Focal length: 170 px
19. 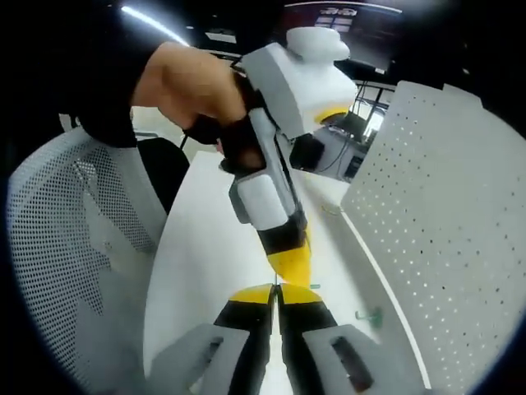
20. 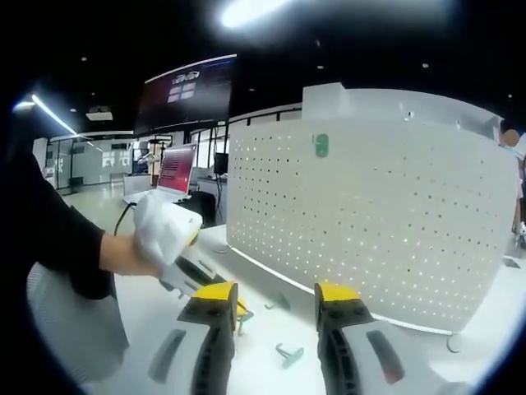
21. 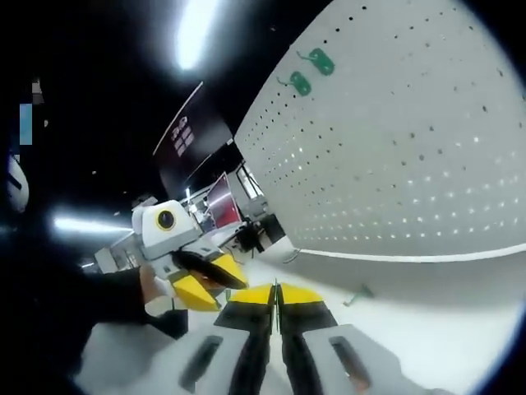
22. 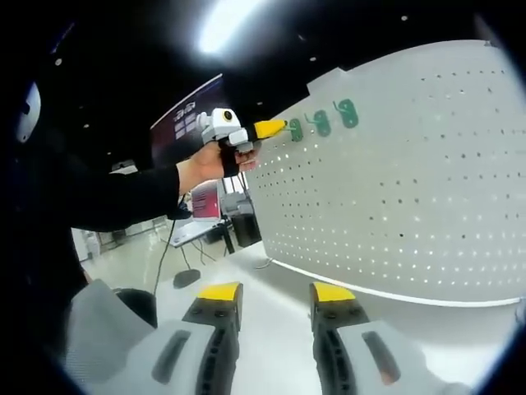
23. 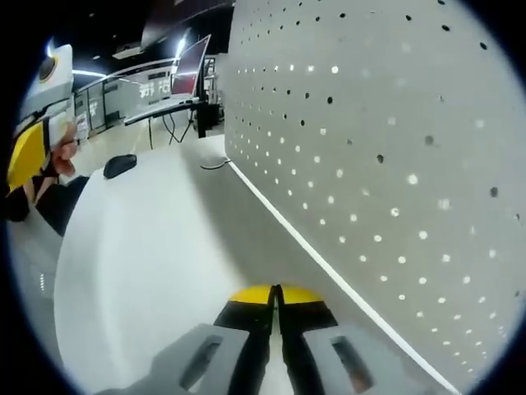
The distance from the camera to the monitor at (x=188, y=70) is 461 mm.
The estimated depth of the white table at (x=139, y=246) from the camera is 161 mm.
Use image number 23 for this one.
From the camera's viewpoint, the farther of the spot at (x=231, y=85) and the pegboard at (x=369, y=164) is the spot at (x=231, y=85).
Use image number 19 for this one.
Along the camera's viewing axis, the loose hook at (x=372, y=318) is 194 mm out.
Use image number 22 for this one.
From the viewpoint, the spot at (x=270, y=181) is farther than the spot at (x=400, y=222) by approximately 213 mm.
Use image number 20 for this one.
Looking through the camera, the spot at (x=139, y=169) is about 3809 mm away.
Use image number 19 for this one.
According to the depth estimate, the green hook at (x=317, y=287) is 227 mm from the camera.
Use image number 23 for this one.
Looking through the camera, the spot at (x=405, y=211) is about 86 mm away.
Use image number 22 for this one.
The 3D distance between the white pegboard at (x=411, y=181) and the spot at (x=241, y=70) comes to 2868 mm.
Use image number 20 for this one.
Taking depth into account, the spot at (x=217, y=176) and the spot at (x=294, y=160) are 2741 mm apart.
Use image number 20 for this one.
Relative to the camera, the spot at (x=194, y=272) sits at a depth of 203 mm.
